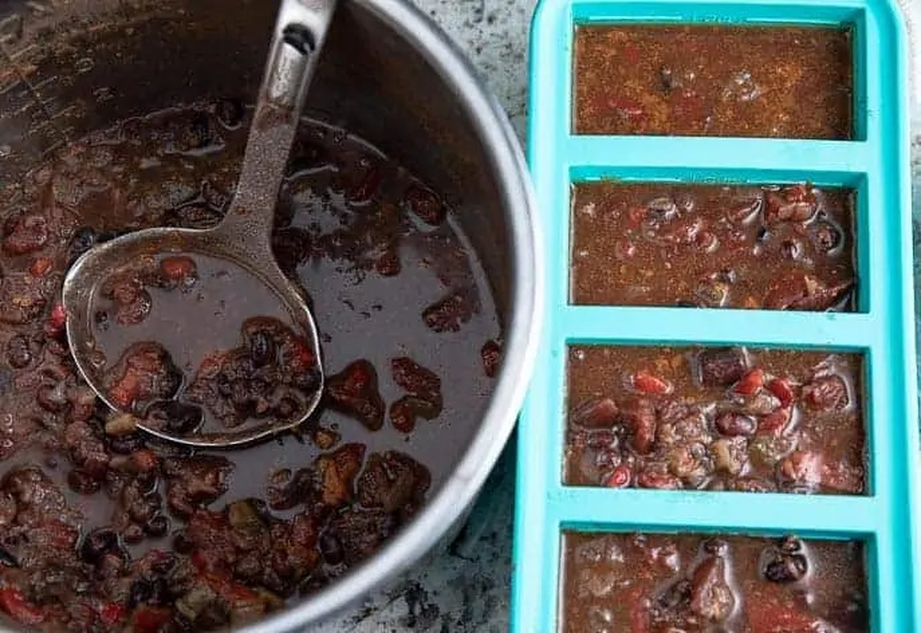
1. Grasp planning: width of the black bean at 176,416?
0.8 centimeters
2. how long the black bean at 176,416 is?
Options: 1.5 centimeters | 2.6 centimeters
1.5 centimeters
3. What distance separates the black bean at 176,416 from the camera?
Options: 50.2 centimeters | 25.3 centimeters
50.2 centimeters
